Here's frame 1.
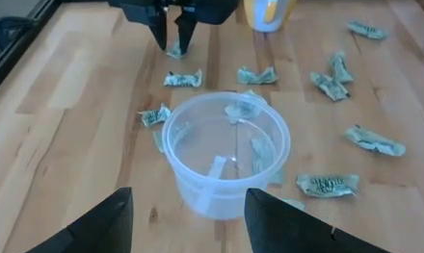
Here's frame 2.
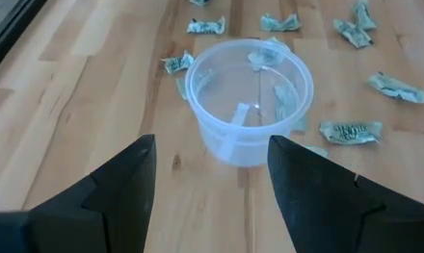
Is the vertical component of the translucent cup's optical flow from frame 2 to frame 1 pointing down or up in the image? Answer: down
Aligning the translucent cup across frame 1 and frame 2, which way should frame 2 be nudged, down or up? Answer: down
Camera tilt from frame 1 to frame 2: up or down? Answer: down
